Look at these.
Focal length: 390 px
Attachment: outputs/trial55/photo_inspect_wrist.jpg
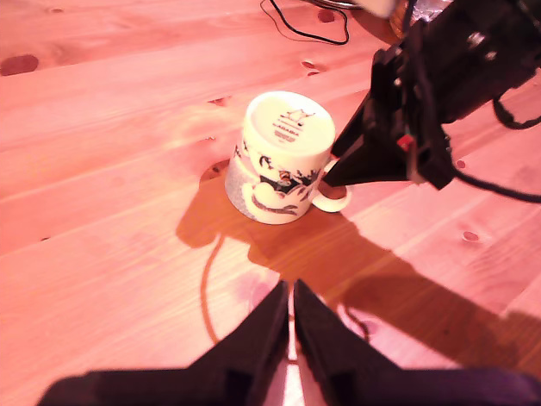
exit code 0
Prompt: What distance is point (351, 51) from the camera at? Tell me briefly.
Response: 21.4 in or so.

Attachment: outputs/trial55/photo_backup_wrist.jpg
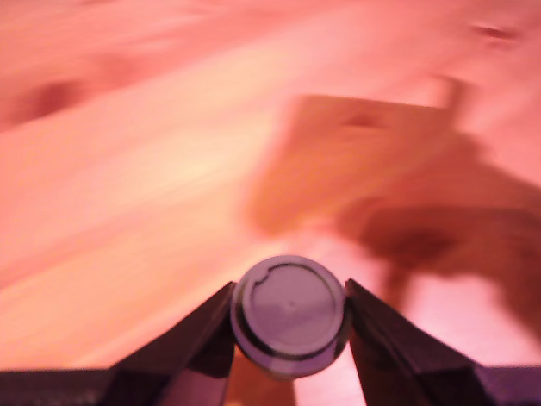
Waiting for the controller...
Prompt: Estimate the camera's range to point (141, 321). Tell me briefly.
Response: Roughly 6.8 in from the viewpoint.

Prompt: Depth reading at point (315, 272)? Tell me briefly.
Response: 4.5 in from the camera.

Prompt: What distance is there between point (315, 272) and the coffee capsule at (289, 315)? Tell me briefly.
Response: I'd say 0.6 in.

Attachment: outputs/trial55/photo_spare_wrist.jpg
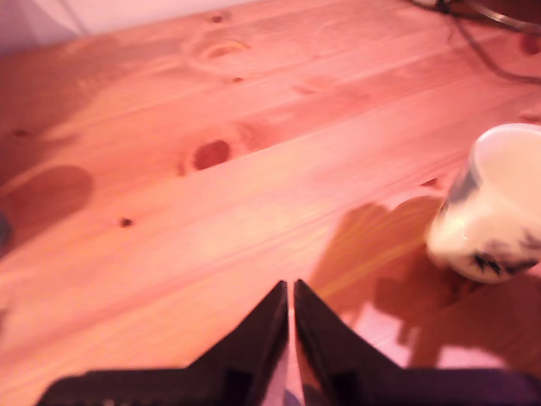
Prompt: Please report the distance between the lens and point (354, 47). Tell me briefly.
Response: It's about 17.5 in away.

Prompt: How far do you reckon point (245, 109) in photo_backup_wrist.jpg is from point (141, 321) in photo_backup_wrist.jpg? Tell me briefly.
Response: The distance is about 5.4 in.

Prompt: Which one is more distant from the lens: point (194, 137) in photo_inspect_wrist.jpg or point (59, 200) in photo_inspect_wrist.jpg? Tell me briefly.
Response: Probably point (194, 137) in photo_inspect_wrist.jpg.

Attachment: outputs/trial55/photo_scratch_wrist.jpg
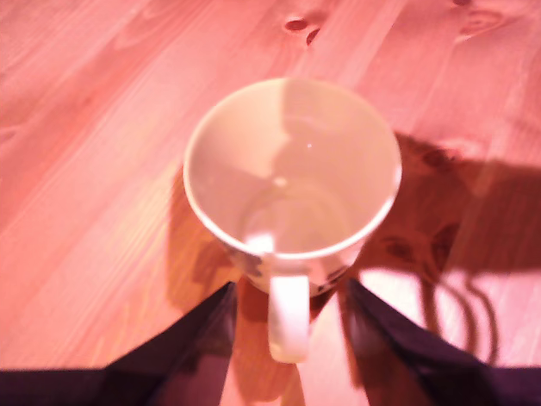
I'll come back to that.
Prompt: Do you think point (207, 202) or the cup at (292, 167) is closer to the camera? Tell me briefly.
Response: The nearer one is point (207, 202).

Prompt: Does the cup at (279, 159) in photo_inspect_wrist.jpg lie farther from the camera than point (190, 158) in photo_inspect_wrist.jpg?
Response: nope

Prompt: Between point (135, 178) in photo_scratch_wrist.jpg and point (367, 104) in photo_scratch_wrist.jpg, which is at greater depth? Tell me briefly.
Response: That's point (135, 178) in photo_scratch_wrist.jpg.

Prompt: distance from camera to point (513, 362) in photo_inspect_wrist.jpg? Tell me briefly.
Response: Around 12.1 in.

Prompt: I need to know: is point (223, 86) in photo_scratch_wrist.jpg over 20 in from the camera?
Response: nope

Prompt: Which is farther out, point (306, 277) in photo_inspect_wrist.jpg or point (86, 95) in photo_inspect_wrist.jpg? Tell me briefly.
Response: Point (86, 95) in photo_inspect_wrist.jpg is further away.

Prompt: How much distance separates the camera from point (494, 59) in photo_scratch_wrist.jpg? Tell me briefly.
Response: Around 10.7 in.

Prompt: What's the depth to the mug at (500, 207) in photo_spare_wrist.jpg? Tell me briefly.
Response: I'd estimate 8.6 in.

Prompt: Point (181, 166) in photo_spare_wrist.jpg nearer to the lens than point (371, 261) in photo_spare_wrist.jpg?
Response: nope

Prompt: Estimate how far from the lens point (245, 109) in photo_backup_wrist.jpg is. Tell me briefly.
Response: The depth is 9.6 in.

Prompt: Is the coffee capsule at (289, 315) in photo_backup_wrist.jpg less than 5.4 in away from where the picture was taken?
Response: yep

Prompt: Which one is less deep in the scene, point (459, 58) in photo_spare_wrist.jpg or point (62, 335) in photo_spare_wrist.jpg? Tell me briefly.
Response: The nearer one is point (62, 335) in photo_spare_wrist.jpg.

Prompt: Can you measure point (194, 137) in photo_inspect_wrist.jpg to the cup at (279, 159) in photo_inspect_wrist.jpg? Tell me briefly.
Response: Somewhere around 5.0 in.

